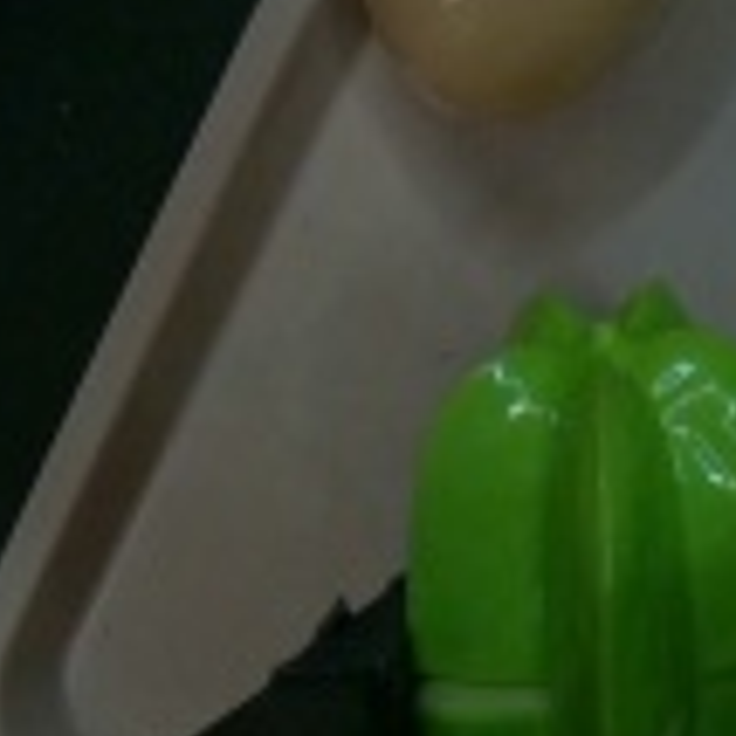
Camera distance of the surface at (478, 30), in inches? The depth is 4.8in.
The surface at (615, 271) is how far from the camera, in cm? About 15.3cm.
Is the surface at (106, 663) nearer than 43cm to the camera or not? yes
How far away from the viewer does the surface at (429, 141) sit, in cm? About 15.7cm from the camera.
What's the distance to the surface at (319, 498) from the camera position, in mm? Depth: 165mm.
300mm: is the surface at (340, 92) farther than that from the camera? no
